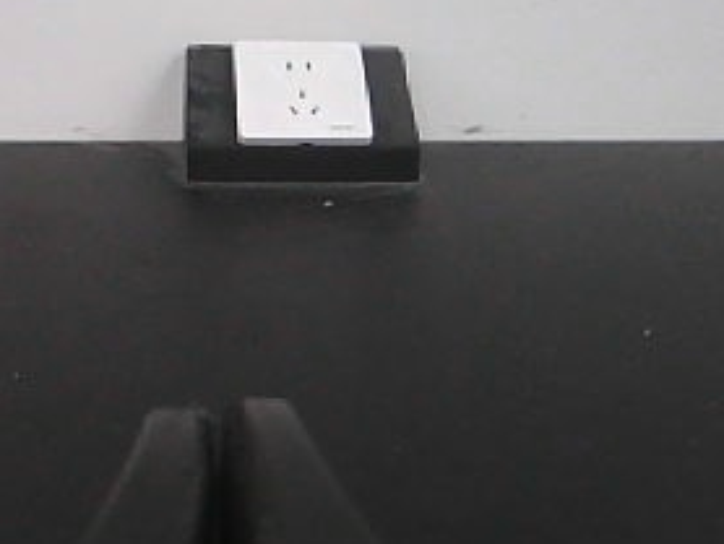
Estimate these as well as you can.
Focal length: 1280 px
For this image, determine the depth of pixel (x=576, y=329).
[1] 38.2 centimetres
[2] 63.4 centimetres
2
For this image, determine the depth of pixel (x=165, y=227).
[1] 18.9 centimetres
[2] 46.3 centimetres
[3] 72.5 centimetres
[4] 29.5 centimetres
3
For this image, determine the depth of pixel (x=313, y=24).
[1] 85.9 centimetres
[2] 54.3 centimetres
1
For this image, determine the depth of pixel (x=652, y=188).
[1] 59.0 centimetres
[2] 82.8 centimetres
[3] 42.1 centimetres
2
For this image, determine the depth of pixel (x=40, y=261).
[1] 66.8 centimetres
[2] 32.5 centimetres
1
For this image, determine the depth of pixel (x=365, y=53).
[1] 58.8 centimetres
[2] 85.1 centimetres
2
